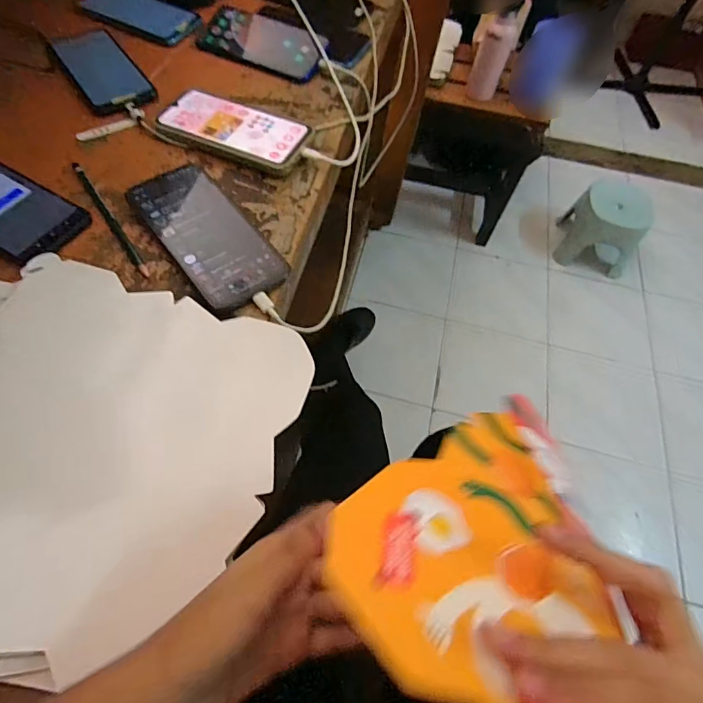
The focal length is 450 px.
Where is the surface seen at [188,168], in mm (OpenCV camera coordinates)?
(-168, -188, 446)

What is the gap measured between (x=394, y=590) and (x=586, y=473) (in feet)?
3.879

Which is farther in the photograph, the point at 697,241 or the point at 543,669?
the point at 697,241

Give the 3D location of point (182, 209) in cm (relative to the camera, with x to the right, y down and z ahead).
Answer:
(-16.0, -13.3, 40.9)

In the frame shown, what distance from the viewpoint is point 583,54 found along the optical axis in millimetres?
2137

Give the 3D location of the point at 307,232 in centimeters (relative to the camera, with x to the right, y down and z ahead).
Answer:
(-4.6, -11.8, 44.3)

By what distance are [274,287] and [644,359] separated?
143.8cm

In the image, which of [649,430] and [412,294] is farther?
[412,294]

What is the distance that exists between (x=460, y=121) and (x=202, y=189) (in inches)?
52.80

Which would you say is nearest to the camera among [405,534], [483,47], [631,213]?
[405,534]

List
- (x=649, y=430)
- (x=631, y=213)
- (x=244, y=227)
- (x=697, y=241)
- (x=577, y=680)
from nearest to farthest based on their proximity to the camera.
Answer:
(x=577, y=680)
(x=244, y=227)
(x=649, y=430)
(x=631, y=213)
(x=697, y=241)

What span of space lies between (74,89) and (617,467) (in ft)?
4.449

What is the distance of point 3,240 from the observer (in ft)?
1.219

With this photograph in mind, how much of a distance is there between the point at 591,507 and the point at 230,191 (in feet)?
3.826

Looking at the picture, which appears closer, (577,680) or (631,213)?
(577,680)

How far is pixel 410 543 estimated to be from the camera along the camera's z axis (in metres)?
0.200

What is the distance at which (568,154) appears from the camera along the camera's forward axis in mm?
1925

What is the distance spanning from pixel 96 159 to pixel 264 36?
0.279 meters

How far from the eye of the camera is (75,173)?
424 millimetres

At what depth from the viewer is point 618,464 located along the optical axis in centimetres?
120.7

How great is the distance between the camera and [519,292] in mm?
1503

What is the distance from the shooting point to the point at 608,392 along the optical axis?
138.4cm

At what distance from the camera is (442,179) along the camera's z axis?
169.3 cm
